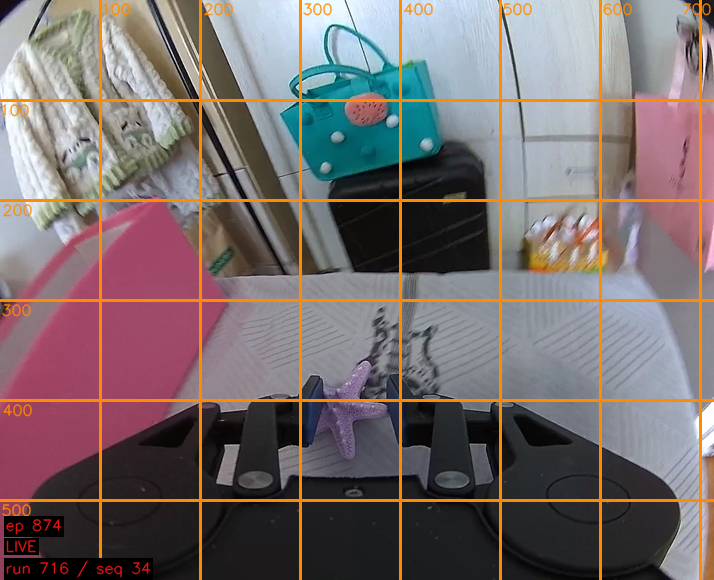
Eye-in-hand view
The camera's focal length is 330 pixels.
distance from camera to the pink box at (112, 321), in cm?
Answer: Around 16.4 cm.
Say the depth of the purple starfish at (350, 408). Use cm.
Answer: Around 14.7 cm.
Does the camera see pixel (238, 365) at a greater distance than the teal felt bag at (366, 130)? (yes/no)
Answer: No.
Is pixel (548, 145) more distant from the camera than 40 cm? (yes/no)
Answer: Yes.
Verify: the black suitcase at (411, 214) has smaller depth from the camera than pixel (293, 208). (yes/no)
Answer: Yes.
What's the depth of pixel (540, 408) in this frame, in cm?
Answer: Around 13.4 cm.
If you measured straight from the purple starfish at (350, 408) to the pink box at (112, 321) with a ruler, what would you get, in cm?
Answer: Around 15.1 cm.
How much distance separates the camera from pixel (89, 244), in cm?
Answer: Around 26.1 cm.
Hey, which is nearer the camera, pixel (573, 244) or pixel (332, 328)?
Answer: Pixel (332, 328).
